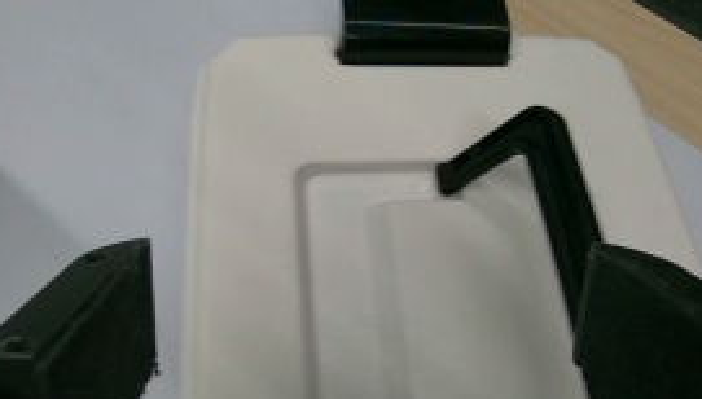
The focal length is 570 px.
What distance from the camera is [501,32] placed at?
22.7 centimetres

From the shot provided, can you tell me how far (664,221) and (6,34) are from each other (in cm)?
27.9

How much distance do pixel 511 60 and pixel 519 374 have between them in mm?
128

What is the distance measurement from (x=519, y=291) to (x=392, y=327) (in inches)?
1.75

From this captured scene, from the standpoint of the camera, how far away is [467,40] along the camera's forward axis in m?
0.23

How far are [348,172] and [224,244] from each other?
54mm

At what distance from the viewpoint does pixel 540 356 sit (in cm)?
18.1

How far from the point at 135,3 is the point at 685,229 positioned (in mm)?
247

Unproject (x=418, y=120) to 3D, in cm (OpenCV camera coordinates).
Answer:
(2.5, -3.0, 21.9)

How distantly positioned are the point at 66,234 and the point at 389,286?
0.398 ft

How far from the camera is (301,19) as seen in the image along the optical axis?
10.46 inches

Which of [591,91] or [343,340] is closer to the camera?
[343,340]

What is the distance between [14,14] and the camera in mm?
245

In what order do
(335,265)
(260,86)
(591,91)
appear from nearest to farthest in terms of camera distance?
(335,265) → (260,86) → (591,91)

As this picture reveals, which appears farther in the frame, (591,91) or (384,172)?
(591,91)

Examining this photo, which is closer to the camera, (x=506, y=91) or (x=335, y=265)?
(x=335, y=265)

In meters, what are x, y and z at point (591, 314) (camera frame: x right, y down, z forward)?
(0.038, 0.018, 0.090)

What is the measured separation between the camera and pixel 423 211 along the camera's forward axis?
0.20 metres

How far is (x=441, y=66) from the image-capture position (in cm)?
23.2

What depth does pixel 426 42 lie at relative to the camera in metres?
0.22

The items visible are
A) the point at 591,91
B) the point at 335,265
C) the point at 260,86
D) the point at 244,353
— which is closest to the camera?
the point at 244,353

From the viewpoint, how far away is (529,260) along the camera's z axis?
196 mm

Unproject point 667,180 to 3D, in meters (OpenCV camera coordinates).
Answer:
(0.120, -0.007, 0.223)
